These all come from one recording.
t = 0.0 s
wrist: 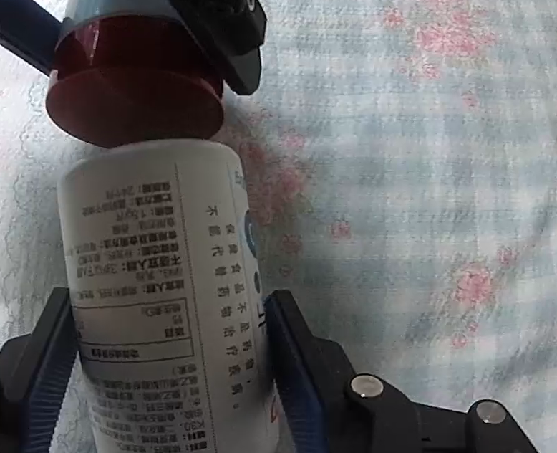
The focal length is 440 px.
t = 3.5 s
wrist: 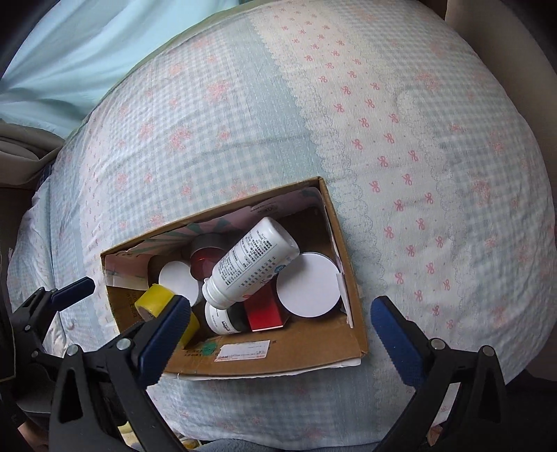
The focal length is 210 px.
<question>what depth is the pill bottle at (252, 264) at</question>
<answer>18.8 cm</answer>
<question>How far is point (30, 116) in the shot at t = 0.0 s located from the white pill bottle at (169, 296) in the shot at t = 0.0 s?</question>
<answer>11.6 cm</answer>
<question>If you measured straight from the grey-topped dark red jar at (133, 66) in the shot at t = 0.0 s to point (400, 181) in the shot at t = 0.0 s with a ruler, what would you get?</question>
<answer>9.9 cm</answer>
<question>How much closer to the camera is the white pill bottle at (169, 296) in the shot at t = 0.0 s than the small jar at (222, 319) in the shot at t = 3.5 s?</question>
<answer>14.4 cm</answer>
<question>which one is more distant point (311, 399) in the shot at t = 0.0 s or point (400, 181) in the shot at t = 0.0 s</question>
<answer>Point (400, 181) in the shot at t = 0.0 s</answer>
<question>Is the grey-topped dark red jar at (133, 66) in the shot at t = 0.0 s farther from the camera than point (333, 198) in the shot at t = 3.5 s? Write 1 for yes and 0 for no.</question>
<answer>0</answer>
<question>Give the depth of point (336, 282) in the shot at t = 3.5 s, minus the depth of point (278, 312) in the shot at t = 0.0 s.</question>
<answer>9.9 cm</answer>
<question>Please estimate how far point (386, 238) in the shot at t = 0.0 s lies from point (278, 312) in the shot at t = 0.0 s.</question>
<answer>5.9 cm</answer>
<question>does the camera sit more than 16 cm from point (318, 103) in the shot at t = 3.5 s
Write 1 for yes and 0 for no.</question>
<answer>1</answer>
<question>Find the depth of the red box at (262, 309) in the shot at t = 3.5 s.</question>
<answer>23.7 cm</answer>
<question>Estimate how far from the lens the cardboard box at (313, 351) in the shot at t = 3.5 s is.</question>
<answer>18.6 cm</answer>
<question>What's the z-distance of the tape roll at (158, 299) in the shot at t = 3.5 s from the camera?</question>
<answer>23.4 cm</answer>
